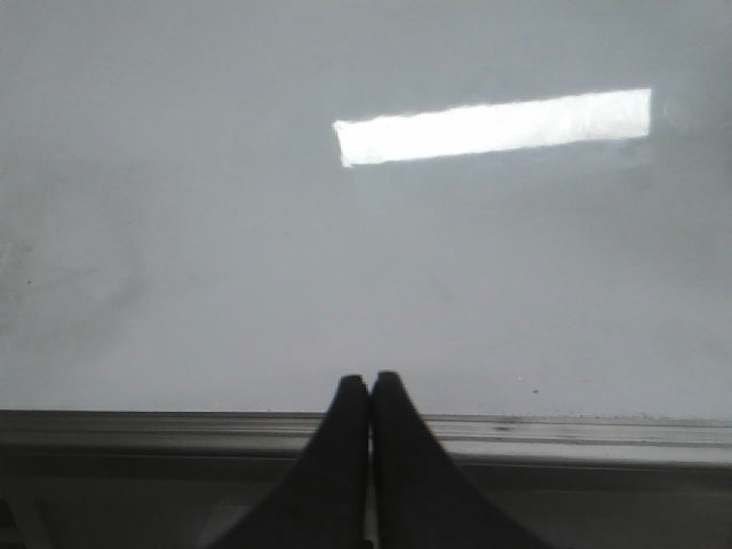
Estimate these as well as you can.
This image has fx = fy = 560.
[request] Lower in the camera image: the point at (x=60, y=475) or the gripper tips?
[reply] The point at (x=60, y=475).
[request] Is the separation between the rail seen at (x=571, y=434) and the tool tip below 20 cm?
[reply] Yes.
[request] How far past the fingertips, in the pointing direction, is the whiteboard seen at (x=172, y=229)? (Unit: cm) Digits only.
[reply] 19.8
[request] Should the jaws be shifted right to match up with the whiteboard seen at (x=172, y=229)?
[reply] No.
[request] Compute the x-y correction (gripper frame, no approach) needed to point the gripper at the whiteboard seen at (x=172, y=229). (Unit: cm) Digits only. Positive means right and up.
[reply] -10.7, -2.0
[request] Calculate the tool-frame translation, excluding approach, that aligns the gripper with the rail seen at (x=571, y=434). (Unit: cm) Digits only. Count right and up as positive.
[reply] 9.0, -8.7
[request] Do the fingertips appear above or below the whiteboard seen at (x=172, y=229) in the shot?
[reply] Below.
